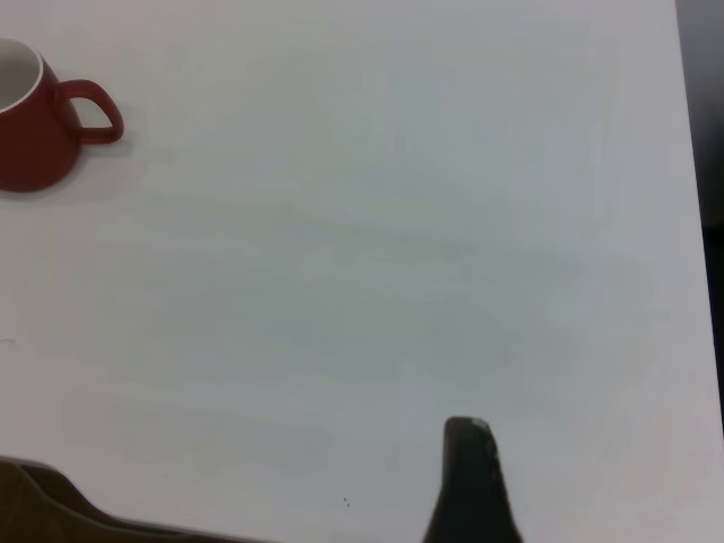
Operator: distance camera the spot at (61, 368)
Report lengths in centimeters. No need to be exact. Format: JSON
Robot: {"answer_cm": 48}
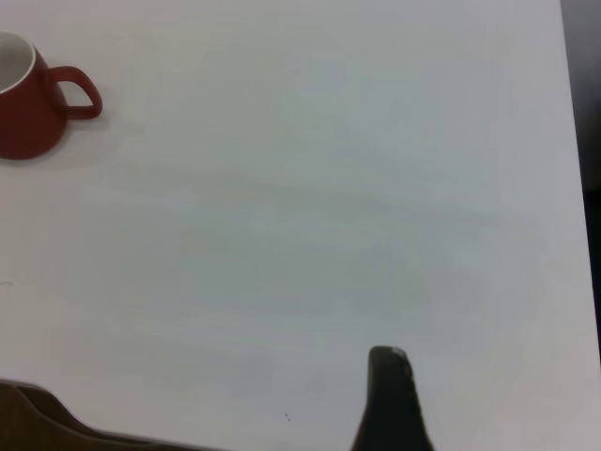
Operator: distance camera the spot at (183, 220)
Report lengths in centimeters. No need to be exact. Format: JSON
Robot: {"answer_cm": 52}
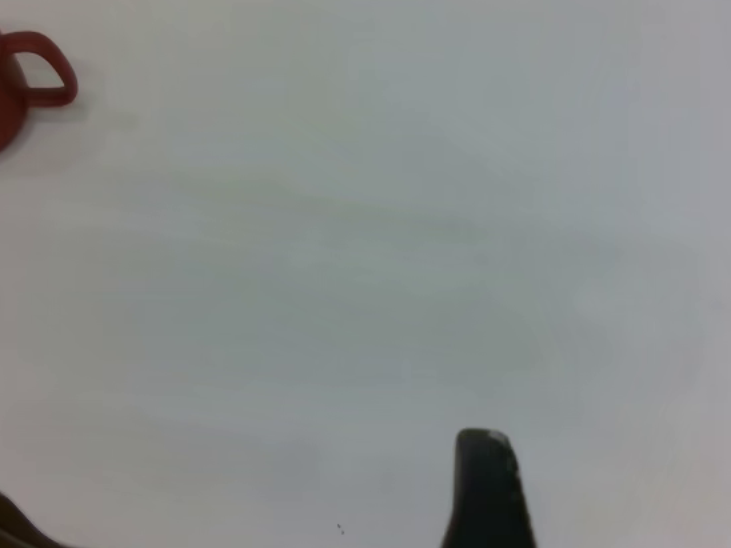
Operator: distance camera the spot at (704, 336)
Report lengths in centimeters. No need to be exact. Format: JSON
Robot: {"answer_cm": 51}
